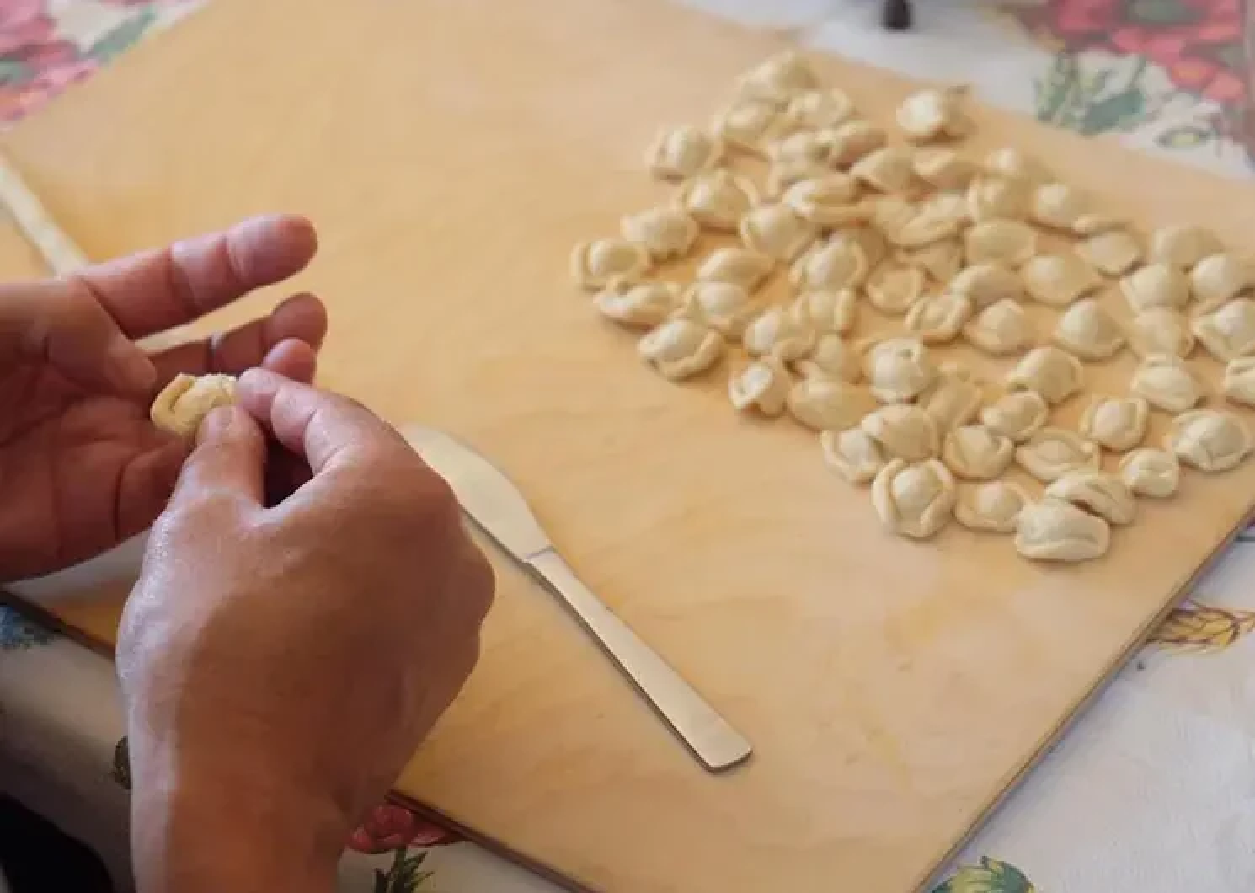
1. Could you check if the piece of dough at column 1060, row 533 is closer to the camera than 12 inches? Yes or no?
No.
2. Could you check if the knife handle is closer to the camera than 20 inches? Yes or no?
No.
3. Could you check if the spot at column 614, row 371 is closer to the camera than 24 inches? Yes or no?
No.
